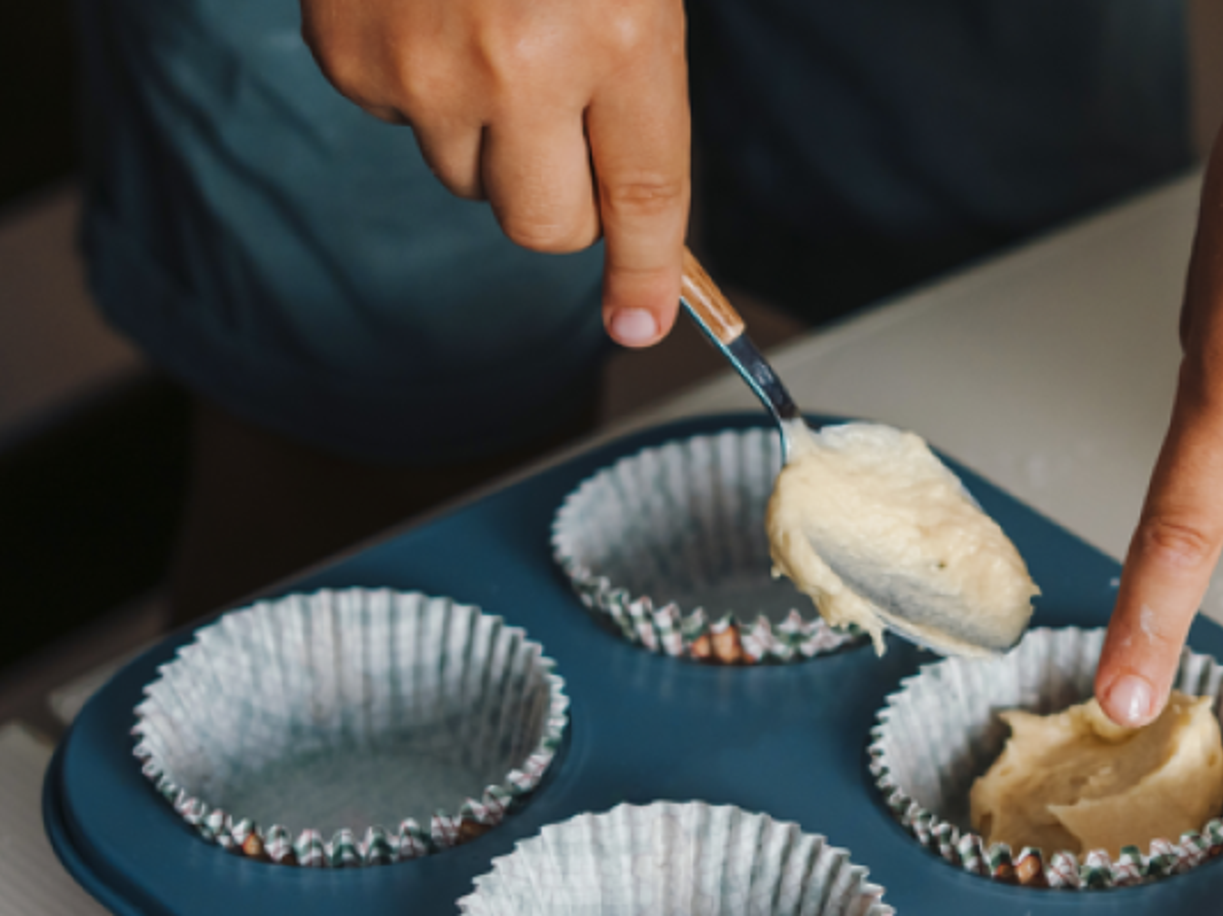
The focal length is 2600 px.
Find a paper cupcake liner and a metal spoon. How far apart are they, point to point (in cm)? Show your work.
Paper cupcake liner: pixel (352, 724), depth ≈ 42.8 cm
Metal spoon: pixel (850, 563), depth ≈ 39.6 cm
Offset in the image plane ≈ 8.8 cm
Depth offset = 42.8 − 39.6 = 3.2 cm
Total distance = √(offset in the image plane² + depth offset²) = √(8.8² + 3.2²) = 9.4 cm
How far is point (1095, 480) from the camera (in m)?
0.48
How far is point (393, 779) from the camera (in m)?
0.42
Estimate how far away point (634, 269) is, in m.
0.36
